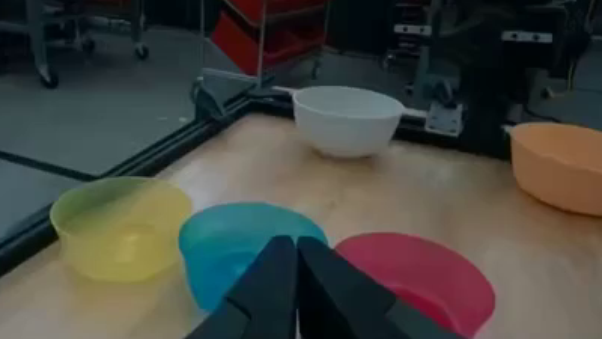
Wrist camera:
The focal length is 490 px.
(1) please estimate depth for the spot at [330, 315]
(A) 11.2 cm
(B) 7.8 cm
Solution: (B)
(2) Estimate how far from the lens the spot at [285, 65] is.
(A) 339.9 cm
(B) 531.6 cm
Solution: (A)
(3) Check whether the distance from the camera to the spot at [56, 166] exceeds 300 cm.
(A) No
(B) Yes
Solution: (A)
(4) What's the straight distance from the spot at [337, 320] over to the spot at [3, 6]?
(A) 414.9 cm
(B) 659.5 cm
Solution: (A)
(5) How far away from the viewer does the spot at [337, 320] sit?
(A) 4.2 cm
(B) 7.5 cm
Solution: (B)
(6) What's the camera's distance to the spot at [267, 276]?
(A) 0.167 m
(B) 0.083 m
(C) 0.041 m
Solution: (B)
